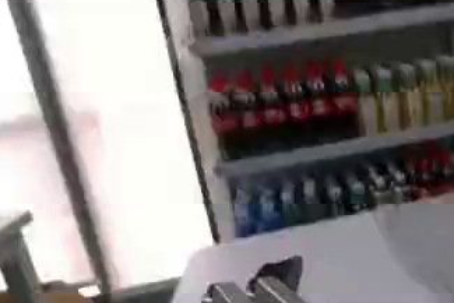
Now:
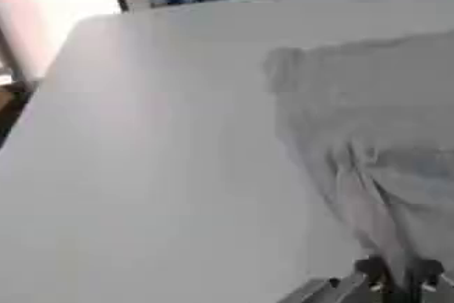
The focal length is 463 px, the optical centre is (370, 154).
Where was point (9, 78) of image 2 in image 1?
[96, 289]
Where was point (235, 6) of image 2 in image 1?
[330, 227]
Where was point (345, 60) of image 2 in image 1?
[450, 282]
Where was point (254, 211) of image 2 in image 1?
out of view
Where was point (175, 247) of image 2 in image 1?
out of view
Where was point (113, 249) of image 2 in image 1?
out of view
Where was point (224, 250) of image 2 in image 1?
out of view
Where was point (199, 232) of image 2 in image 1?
out of view
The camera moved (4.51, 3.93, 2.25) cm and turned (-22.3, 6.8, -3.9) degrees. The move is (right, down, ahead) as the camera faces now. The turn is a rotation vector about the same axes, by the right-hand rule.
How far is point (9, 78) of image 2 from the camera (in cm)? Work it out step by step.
In image 1: (96, 289)
Lens distortion: too large to triangulate
Depth by eye ≈ 189.1 cm
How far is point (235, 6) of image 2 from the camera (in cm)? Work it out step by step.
In image 1: (330, 227)
Lens distortion: small
With the camera's turn undone = (330, 227) rotated by (22.3, -6.8, 3.9) degrees = (273, 39)
Parallax in x = 273 − 235 = 38 px
Pixels from centre = 273 − 370 = -97 px
Depth = (focal length × move right − pixels from centre × move ahead) / parallax = (463 × 4.51 − (-97) × 2.25) / 38 = (2088.13 − (-218.25)) / 38 = 2306.38 / 38 = 60.7 cm
